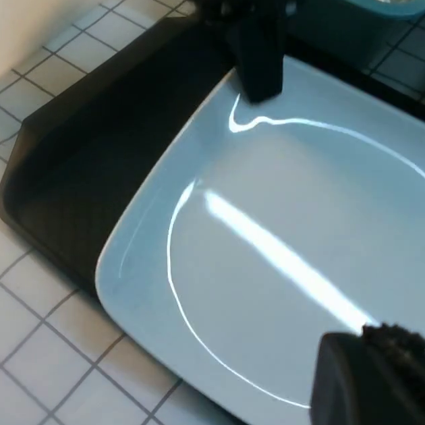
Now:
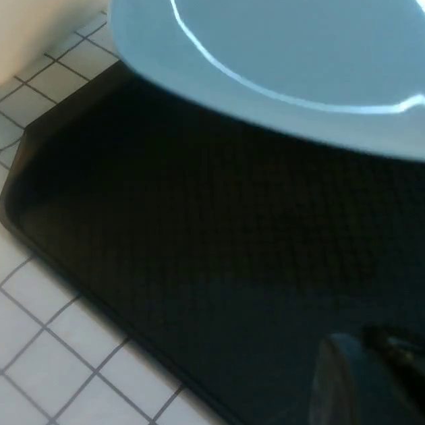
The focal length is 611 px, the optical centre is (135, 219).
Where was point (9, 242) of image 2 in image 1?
[7, 236]
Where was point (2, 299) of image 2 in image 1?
[0, 293]
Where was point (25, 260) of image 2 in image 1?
[23, 254]
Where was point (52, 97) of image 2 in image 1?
[50, 90]
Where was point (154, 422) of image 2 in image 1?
[153, 415]
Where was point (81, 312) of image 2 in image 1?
[79, 306]
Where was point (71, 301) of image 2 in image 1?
[69, 294]
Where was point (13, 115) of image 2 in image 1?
[10, 108]
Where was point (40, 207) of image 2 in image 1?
[38, 201]
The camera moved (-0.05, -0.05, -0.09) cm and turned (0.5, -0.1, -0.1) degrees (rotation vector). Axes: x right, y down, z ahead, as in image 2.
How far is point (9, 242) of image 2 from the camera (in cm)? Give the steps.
In image 1: (7, 236)
Lens distortion: small
With the camera's turn undone = (7, 236) rotated by (-0.5, 0.1, 0.1) degrees = (8, 241)
Parallax in x = 8 - 9 = -1 px, too small to triangulate
Depth: about 46.4 cm
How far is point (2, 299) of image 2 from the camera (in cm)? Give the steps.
In image 1: (0, 293)
Lens distortion: small
With the camera's turn undone = (0, 293) rotated by (-0.5, 0.1, 0.1) degrees = (1, 298)
Parallax in x = 1 - 2 = -1 px, too small to triangulate
Depth: about 43.7 cm
